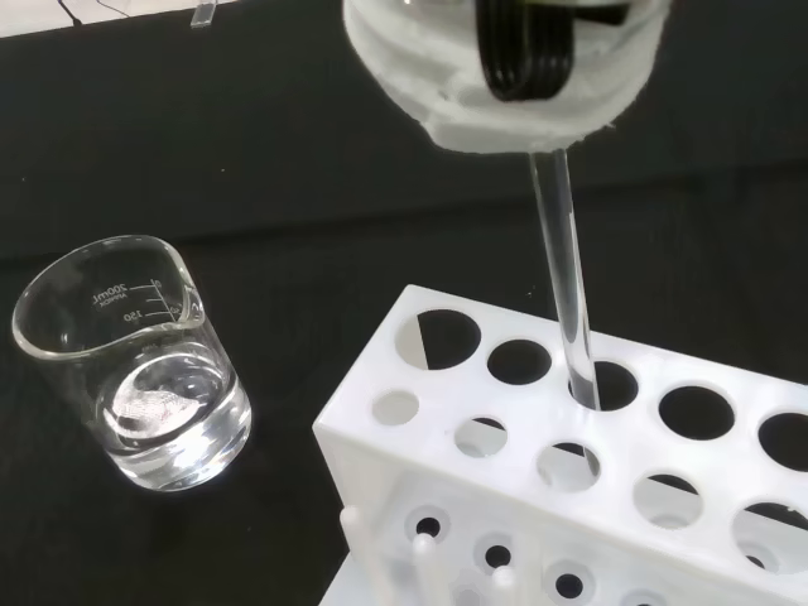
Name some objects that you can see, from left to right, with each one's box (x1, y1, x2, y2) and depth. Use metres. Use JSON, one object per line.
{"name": "glass beaker", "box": [13, 236, 251, 491], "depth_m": 0.352}
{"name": "white test tube rack", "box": [314, 287, 808, 606], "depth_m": 0.233}

